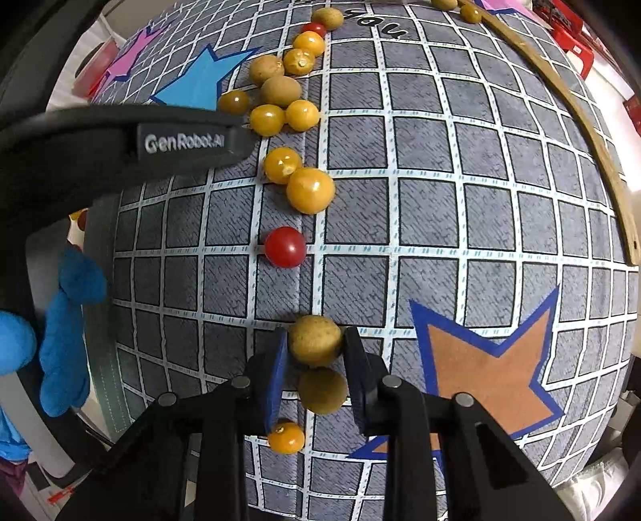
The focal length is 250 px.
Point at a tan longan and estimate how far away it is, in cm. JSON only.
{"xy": [315, 340], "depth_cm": 10.8}
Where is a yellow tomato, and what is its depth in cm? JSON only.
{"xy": [285, 437], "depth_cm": 11.8}
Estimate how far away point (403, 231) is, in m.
0.120
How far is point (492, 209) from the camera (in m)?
0.108
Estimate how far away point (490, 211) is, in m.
0.108
